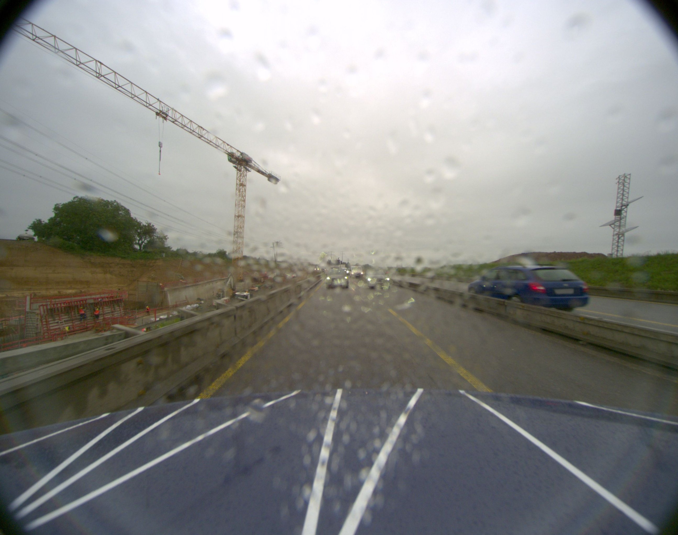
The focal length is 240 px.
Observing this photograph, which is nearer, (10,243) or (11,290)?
(11,290)

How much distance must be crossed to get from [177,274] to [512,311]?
226 ft

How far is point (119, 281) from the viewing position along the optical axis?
5353cm

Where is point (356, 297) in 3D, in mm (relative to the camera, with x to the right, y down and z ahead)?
(855, 1482, 12819)

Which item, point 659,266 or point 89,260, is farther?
point 89,260

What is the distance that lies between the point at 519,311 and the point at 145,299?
202 feet

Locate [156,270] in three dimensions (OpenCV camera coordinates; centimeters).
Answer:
(-4310, 8, 5587)

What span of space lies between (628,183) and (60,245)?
96838 millimetres

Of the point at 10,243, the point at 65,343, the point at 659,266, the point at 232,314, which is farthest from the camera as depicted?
the point at 10,243

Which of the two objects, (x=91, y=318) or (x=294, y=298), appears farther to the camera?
(x=91, y=318)

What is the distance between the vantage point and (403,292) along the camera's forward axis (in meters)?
14.6

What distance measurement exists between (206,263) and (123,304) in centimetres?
4300

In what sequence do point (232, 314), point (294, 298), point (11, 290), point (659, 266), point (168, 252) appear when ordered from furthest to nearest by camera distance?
1. point (168, 252)
2. point (11, 290)
3. point (659, 266)
4. point (294, 298)
5. point (232, 314)

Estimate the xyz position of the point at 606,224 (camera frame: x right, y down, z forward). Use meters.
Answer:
(32.03, -5.51, 28.60)

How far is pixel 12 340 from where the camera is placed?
88.9 ft

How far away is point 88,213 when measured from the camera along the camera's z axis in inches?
2194

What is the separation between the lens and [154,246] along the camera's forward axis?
78.9 m

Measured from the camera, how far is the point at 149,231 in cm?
7359

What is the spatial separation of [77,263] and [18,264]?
24.7 feet

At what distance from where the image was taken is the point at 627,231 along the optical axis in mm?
26248

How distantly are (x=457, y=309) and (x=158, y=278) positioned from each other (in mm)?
61097

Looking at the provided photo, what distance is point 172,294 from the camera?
4951cm

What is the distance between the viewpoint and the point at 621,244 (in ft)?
90.0
